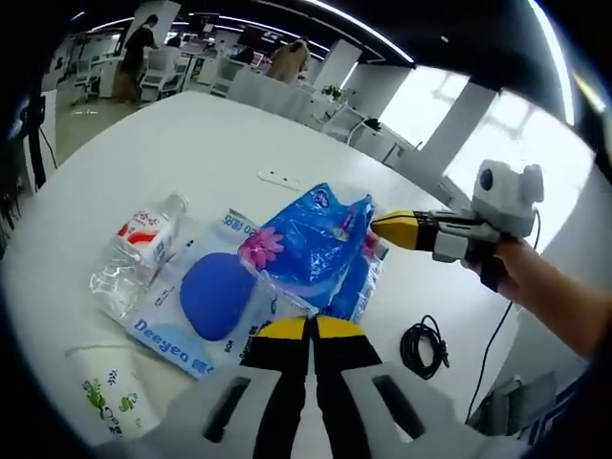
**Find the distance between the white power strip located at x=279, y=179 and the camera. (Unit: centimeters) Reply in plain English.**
The white power strip located at x=279, y=179 has a depth from the camera of 42.8 cm.

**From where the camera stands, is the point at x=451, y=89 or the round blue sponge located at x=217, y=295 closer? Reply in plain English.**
Looking at the point at x=451, y=89 and the round blue sponge located at x=217, y=295, what sits nearer the lens is the round blue sponge located at x=217, y=295.

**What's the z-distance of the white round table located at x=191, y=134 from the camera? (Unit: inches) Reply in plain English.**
Measured from the camera, the white round table located at x=191, y=134 is 15.8 in away.

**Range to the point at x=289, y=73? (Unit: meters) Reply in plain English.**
The point at x=289, y=73 appears at a camera distance of 1.933 m.

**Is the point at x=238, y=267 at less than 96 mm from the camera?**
Nope.

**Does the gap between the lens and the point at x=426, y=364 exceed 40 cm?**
Nope.

